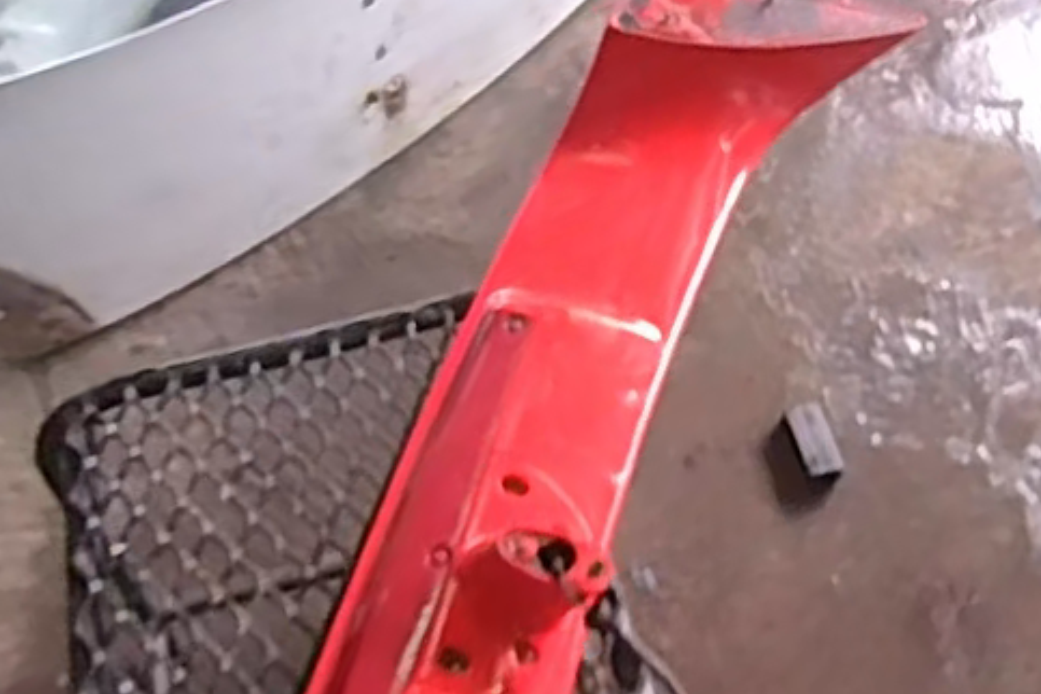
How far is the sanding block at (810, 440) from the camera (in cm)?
148.9
